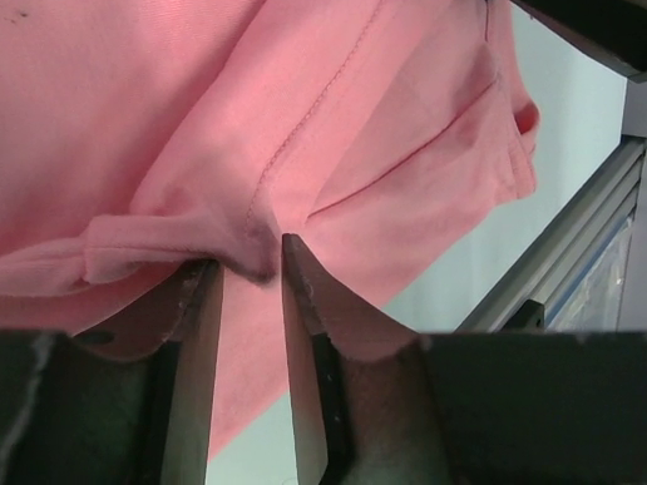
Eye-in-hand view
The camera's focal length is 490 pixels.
Pushing the pink cloth @ (164, 72) to the metal rail @ (564, 247) moves it, in depth from the camera, farther
In image coordinates, the metal rail @ (564, 247) lies on the following side of the gripper: right.
Toward the metal rail @ (564, 247), the pink cloth @ (164, 72) must move in the image in this vertical direction: down.
Which way the metal rail @ (564, 247) moves to reach the pink cloth @ (164, 72), left or right in the image: left.
